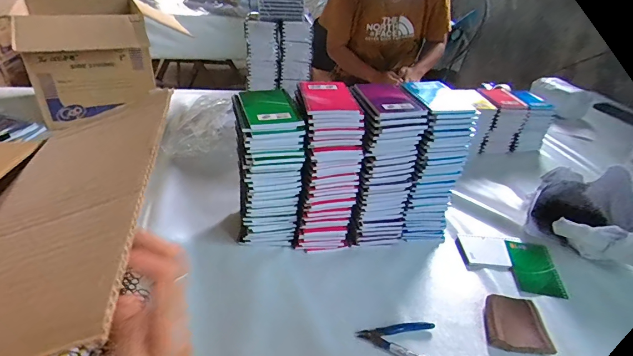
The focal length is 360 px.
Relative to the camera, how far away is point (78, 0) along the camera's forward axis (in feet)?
3.846

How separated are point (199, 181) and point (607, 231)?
2.745ft

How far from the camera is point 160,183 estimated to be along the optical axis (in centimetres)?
82.2

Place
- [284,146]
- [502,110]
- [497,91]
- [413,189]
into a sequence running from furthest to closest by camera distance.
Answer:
[497,91]
[502,110]
[413,189]
[284,146]

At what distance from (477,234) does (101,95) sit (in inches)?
41.74

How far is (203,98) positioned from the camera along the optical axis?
3.706 feet

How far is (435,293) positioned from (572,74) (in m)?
1.642

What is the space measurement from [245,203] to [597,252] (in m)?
0.695

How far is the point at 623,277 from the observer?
26.98 inches

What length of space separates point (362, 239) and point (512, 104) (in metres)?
0.662

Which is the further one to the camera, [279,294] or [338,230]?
[338,230]

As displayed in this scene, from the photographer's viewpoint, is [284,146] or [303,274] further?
[303,274]

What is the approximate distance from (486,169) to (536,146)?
23.7cm

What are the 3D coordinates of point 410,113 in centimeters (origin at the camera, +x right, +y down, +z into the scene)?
(14.9, -10.3, 57.8)

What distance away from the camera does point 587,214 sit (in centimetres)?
80.1

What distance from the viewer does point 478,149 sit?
1.083 metres

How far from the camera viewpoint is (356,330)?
557 millimetres

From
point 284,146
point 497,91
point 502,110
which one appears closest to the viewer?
point 284,146

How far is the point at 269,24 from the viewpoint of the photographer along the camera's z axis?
107.7cm

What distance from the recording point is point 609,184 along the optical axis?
2.494ft

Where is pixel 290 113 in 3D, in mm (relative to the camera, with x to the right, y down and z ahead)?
(-40, -101, 568)

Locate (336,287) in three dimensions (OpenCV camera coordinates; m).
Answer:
(0.033, 0.182, 0.606)

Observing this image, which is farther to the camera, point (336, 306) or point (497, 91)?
point (497, 91)
